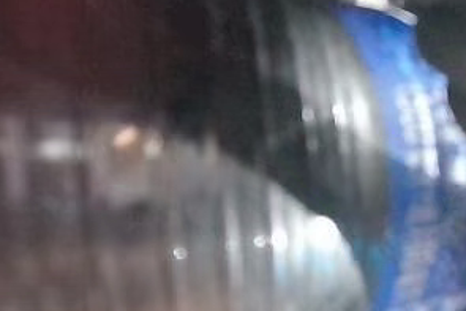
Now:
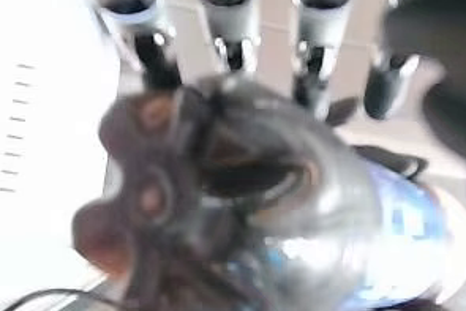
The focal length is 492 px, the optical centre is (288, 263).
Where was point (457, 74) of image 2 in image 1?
on the gripper
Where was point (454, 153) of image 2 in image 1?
moved
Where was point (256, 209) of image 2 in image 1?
moved
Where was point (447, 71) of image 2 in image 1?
on the gripper
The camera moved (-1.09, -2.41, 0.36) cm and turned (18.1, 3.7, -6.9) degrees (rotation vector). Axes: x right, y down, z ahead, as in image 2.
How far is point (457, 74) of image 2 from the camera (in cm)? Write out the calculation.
Match in image 1: it moves with the camera, so can't triangulate
Depth by eye ≈ 6.2 cm
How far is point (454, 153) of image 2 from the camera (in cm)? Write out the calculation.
Match in image 1: it moved, so can't triangulate
Depth by eye ≈ 7.2 cm
